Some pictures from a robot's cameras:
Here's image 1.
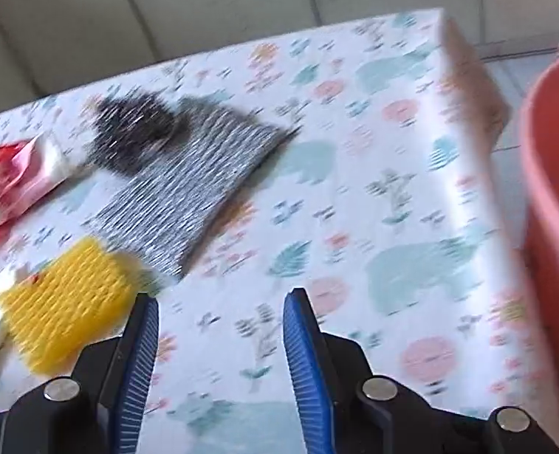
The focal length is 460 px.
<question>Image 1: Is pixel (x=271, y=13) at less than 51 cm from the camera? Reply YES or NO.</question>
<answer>NO</answer>
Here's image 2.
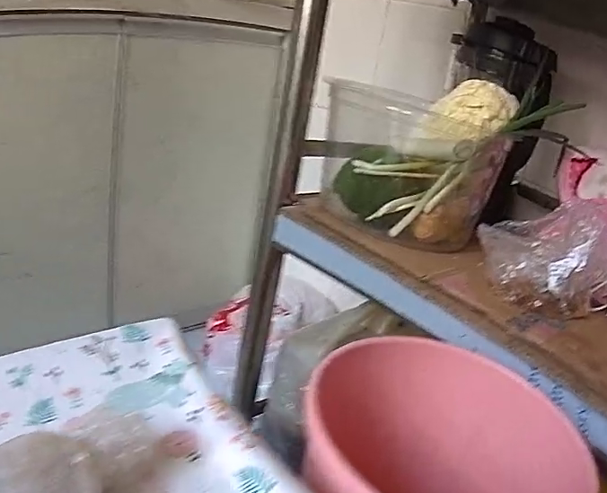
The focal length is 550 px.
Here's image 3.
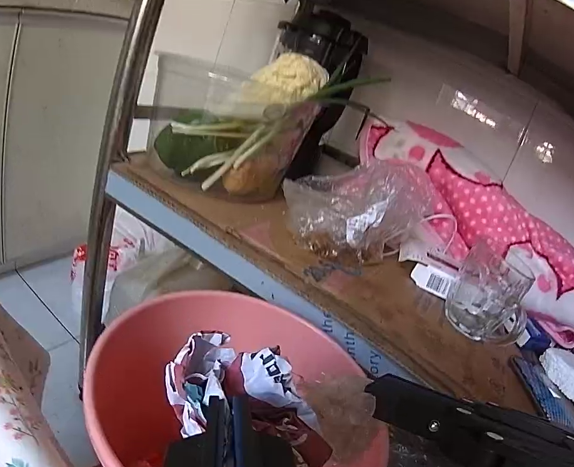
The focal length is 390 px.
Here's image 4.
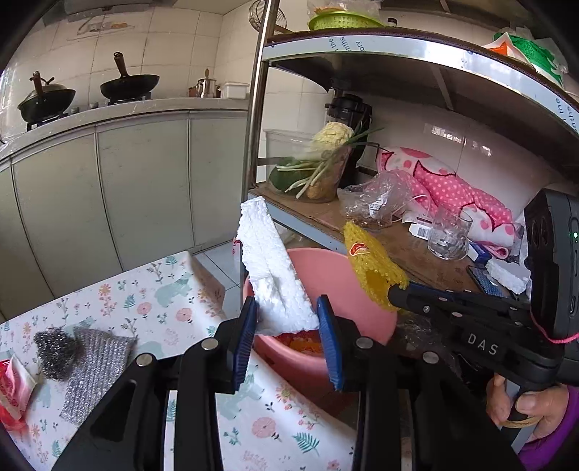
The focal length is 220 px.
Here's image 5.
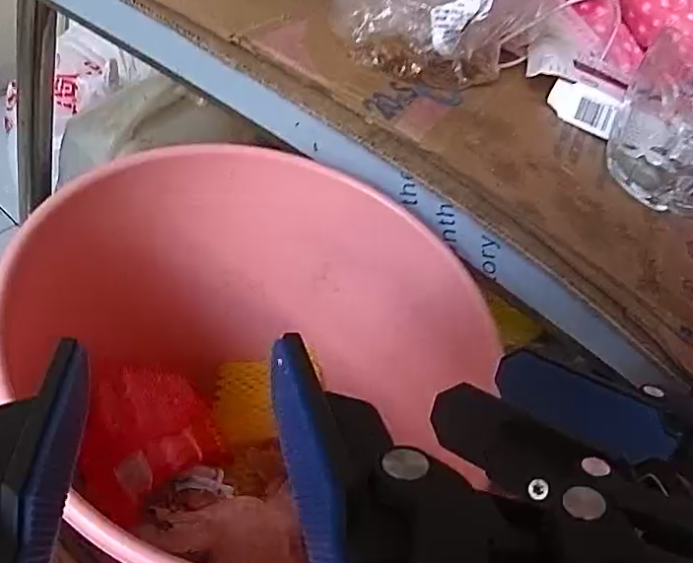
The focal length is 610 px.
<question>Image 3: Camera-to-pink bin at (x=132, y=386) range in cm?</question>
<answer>27.4 cm</answer>
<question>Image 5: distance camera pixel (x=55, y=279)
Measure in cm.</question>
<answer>25.2 cm</answer>
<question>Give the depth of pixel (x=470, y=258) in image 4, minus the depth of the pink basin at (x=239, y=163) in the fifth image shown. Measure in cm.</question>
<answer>8.5 cm</answer>
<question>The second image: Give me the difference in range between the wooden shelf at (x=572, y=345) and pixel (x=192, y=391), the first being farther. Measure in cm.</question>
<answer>11.6 cm</answer>
